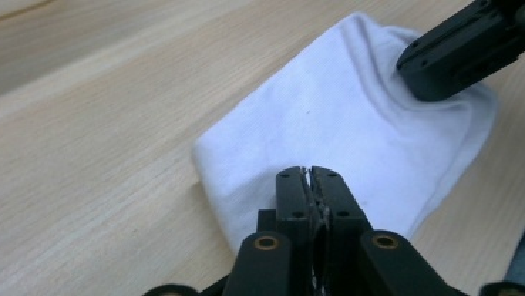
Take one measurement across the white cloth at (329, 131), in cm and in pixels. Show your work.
Real size: about 9.3 cm
Edges: (279, 71), (412, 231)
Size in pixels = sqrt((412 - 279)^2 + (231 - 71)^2) = 208 px
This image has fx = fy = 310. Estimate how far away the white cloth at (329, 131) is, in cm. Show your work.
Distance from the camera = focal length * real size / size in pixels = 310 * 9.3 / 208 = 13.9 cm
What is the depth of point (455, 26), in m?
0.130
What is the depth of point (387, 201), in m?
0.128
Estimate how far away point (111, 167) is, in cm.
11.3
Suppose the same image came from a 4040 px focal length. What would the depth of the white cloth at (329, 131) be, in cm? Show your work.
Distance from the camera = focal length * real size / size in pixels = 4040 * 9.3 / 208 = 180.6 cm
